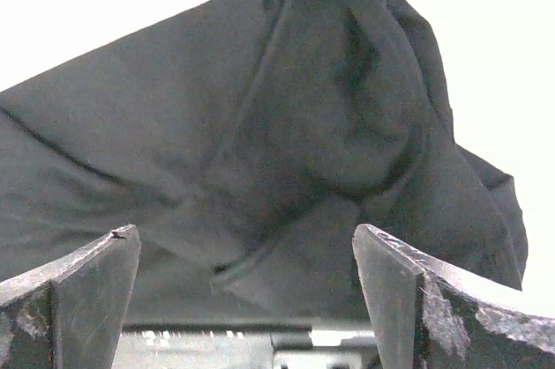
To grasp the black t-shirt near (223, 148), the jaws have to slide left.
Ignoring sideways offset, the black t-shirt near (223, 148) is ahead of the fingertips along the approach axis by 0.123 m.
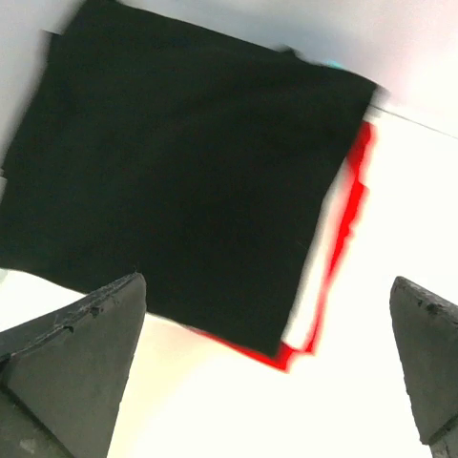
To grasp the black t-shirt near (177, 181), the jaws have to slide left.
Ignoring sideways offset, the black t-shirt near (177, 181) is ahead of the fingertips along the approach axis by 0.146 m.
